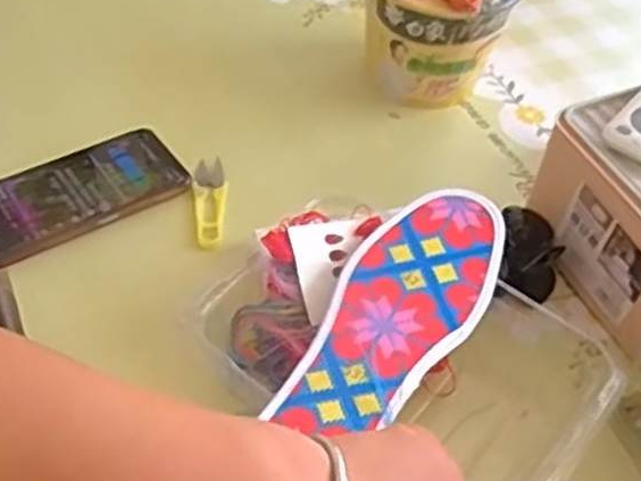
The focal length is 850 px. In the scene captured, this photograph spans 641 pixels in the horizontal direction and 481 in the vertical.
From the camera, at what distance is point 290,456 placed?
0.276 meters

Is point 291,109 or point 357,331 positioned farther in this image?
point 291,109

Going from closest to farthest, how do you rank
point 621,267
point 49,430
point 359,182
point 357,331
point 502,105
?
point 49,430
point 357,331
point 621,267
point 359,182
point 502,105

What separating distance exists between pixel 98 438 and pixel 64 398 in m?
0.016

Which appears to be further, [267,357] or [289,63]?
[289,63]

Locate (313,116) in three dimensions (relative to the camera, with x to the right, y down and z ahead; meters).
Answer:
(-0.006, -0.106, 0.726)

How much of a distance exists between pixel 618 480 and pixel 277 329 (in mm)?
221

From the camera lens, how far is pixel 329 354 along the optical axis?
48.5 cm

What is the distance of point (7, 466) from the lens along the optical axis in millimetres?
243

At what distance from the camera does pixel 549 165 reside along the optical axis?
1.987 ft

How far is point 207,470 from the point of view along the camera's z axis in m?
0.259

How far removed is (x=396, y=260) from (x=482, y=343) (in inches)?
3.35

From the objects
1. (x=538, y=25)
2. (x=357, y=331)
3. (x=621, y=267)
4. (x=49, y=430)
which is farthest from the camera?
(x=538, y=25)

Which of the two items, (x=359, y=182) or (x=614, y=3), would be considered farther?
(x=614, y=3)

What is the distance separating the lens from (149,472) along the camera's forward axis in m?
0.254

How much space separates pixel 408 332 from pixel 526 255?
5.49 inches

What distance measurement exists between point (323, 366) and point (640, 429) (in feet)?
0.658

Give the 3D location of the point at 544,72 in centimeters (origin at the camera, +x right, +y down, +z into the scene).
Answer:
(21.0, -15.8, 80.7)

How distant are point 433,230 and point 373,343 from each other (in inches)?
3.97

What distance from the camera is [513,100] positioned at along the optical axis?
765 millimetres

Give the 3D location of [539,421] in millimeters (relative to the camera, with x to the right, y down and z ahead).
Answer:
(135, 112, 530)

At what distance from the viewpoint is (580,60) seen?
0.827 metres

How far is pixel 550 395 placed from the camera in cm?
54.3
